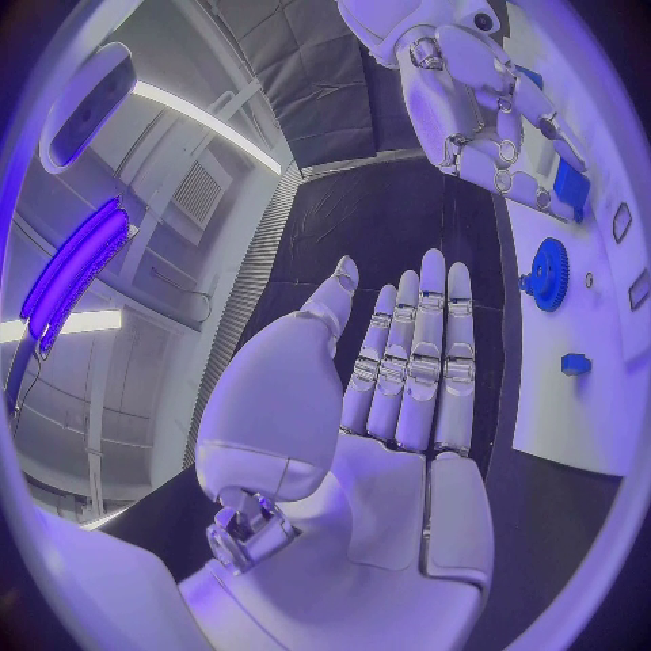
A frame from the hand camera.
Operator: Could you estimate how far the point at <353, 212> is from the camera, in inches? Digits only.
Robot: 39.2
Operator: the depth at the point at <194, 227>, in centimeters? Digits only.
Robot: 166.2
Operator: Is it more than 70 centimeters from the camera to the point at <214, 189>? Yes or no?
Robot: Yes
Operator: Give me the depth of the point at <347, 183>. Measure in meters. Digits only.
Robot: 1.080
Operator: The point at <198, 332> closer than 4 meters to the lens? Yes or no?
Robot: Yes
